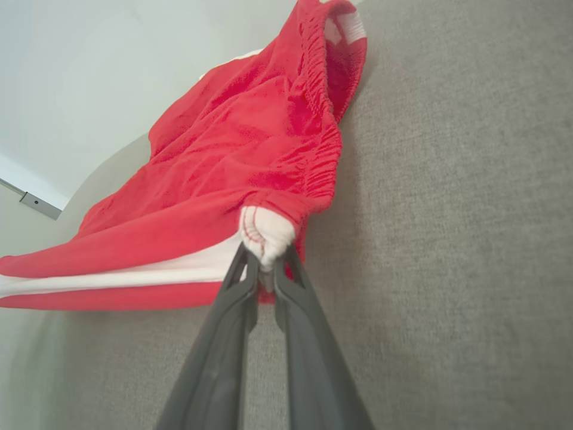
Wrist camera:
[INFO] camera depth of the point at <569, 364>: 3.5 in
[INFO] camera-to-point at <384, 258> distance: 5.6 in
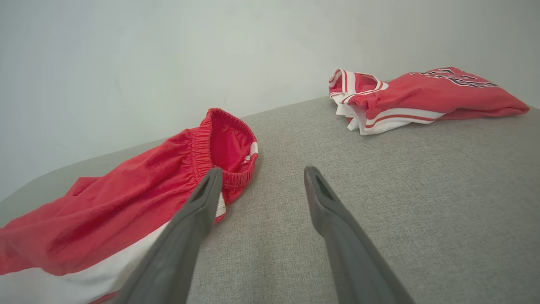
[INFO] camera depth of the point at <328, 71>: 23.0 in
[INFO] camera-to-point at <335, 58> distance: 22.4 in
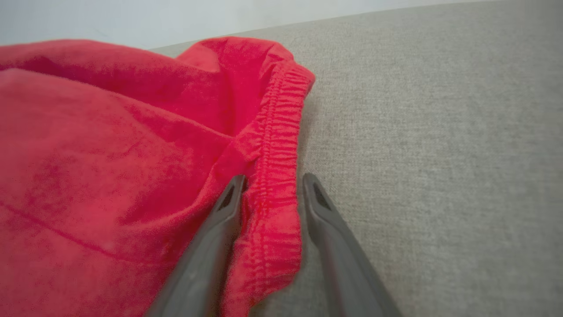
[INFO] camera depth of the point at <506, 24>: 5.6 in
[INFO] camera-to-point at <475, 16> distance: 6.2 in
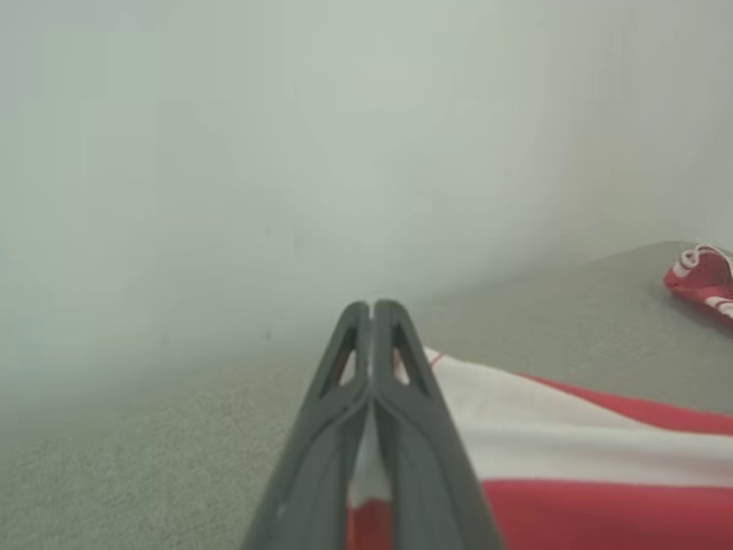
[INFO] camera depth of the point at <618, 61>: 24.9 in
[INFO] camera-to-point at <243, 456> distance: 11.1 in
